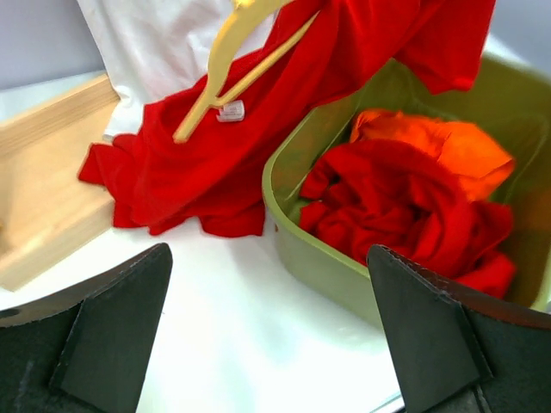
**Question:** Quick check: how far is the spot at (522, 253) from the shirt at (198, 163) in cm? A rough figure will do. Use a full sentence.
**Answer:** Going straight from the spot at (522, 253) to the shirt at (198, 163) covers 35 cm.

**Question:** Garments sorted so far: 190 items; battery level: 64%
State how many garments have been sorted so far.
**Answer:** So far, 190 items have been sorted.

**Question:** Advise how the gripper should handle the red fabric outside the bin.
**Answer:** Pinch a fold of the fabric firmly and lift it slowly so it doesn't snag on the hanger.

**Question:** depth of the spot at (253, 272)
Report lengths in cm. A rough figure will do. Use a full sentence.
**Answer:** The range from the camera to the spot at (253, 272) is 45 cm.

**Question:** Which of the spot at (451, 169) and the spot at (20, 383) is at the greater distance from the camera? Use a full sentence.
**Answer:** Given the spot at (451, 169) and the spot at (20, 383), the farther one from the lens is the spot at (451, 169).

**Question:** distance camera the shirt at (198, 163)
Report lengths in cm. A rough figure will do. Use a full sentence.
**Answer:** The estimated depth of the shirt at (198, 163) from the camera is 35 cm.

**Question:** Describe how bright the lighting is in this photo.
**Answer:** Bright, with a washed-out white surface

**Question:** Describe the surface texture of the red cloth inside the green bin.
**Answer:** Soft, crumpled and wrinkled

